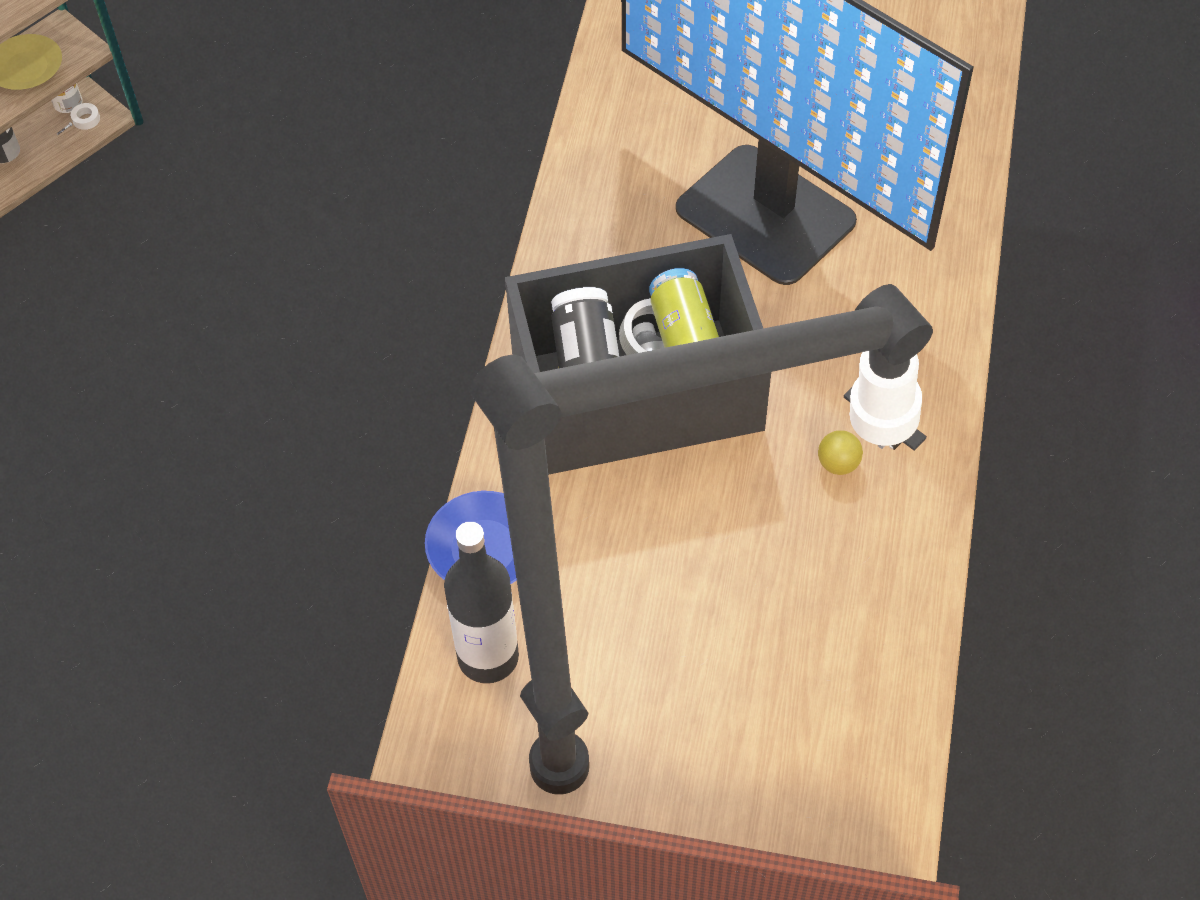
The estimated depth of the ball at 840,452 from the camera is 2.37 m.
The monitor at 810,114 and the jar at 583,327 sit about 0.42 m from each other.
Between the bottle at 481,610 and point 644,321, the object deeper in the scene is point 644,321.
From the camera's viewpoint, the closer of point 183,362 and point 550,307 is point 550,307.
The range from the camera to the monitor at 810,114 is 2.41 m.
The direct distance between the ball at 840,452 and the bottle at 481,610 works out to 0.54 m.
